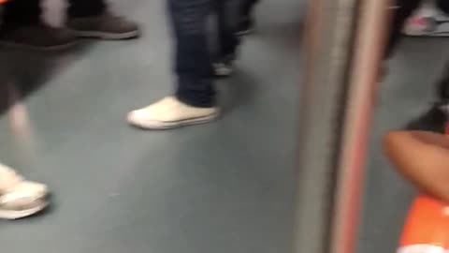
Need to know how long the black shoe at (104, 27) is before moving on. (Unit: feet) Reply in plain English. The longest visible dimension of the black shoe at (104, 27) is 0.8 ft.
Sanity check: how long is the white sneaker at (170, 114) really in feet? Reply in plain English. The overall length of the white sneaker at (170, 114) works out to 0.9 ft.
Edge to edge, how wide is the black shoe at (104, 27) in feet? Reply in plain English. In reality, the black shoe at (104, 27) is 0.3 ft wide.
Can I get the width of the white sneaker at (170, 114) in feet? Reply in plain English. The real width of the white sneaker at (170, 114) is roughly 0.3 ft.
Length of the shoe sole at (175, 123) in feet? Reply in plain English. The object referred to as the shoe sole at (175, 123) is roughly 0.9 ft long.
Please determine how far apart the shoe sole at (175, 123) and the white sneaker at (170, 114) are. (Unit: feet) Reply in plain English. Taking depth into account, the shoe sole at (175, 123) and the white sneaker at (170, 114) are 0.1 ft apart.
Where along the depth axis is the shoe sole at (175, 123), counting from the camera in feet? Reply in plain English. Looking through the camera, the shoe sole at (175, 123) is about 11.4 ft away.
